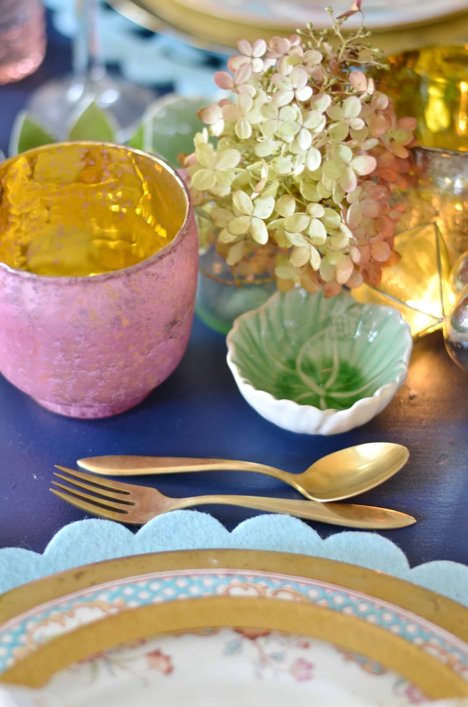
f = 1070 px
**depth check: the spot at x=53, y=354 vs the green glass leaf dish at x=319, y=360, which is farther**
The green glass leaf dish at x=319, y=360

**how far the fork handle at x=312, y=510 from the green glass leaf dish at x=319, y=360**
9.1 cm

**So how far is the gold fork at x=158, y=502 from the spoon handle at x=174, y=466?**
1.9 cm

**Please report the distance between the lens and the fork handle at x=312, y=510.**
44.1 cm

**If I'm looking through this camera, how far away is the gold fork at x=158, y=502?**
44.7 cm

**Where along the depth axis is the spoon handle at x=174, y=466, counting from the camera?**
45.8 cm

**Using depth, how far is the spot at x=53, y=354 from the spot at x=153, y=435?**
6.9 cm

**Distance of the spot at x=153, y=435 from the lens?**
48.2 cm

